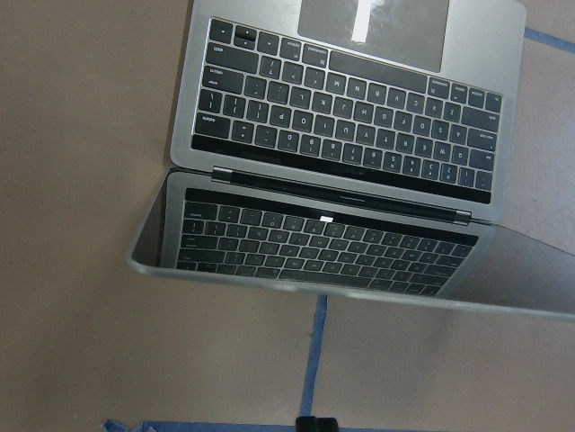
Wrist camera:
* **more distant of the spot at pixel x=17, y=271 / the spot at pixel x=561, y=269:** The spot at pixel x=17, y=271.
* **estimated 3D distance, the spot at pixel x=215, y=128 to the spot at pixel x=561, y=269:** 0.257 m.
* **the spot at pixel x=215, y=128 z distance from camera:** 0.328 m.
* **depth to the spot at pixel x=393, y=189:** 0.366 m.
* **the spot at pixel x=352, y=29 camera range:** 0.357 m.
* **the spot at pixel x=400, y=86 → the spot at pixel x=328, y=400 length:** 0.280 m.
